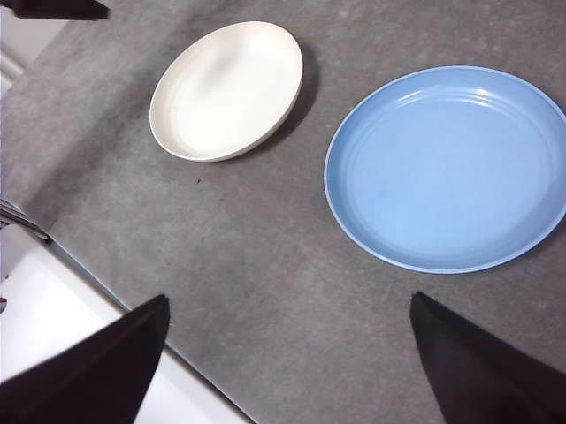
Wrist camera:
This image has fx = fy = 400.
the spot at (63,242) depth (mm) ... 488
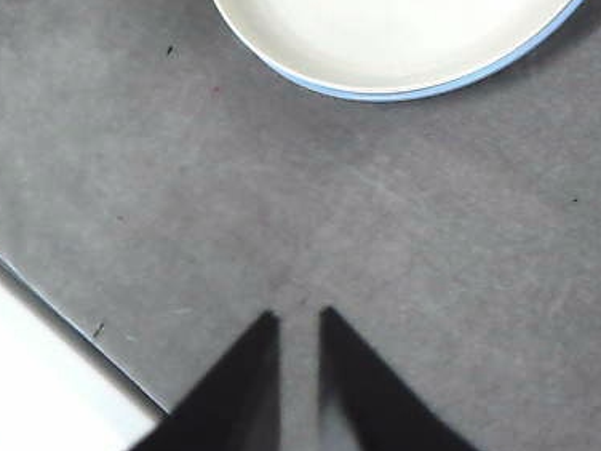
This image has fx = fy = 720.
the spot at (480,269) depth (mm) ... 312
